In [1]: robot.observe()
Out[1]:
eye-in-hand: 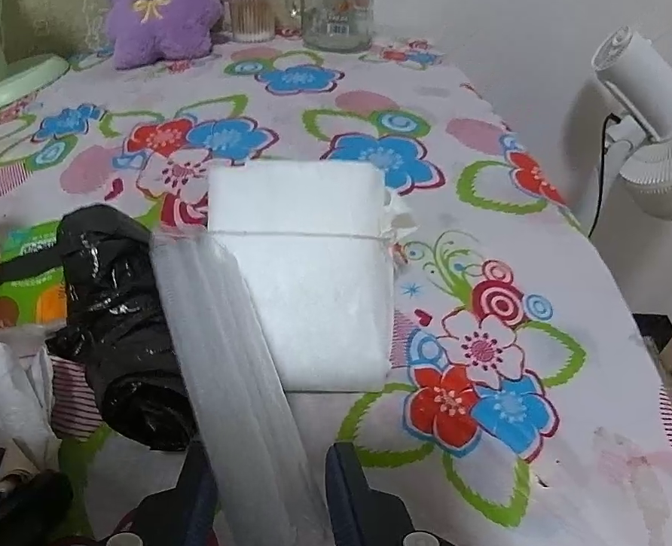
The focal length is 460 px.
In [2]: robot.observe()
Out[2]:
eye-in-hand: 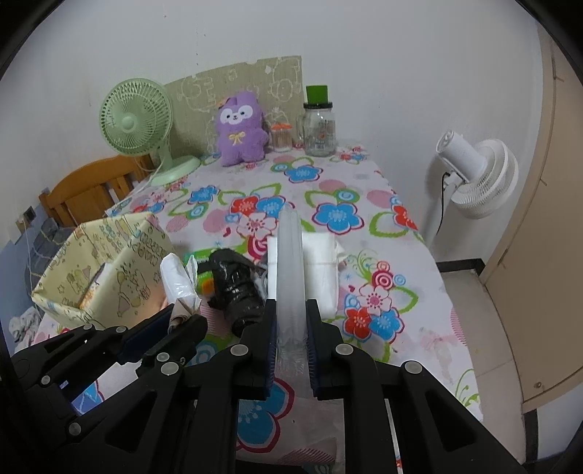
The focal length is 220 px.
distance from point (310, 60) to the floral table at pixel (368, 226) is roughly 51.5 cm
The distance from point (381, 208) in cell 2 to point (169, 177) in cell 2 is 53.5 cm.
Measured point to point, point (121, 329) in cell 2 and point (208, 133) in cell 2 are 68.1 cm apart.
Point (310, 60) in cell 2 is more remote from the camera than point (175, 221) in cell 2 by 7.2 cm.
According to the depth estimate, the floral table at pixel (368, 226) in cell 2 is 32.0 cm from the camera.
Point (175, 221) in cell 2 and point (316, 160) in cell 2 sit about 35.4 cm from each other.
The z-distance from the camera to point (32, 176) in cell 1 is 29.4 cm.
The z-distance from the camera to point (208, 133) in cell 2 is 61.5 cm.
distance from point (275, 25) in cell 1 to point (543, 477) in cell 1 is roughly 57.7 cm
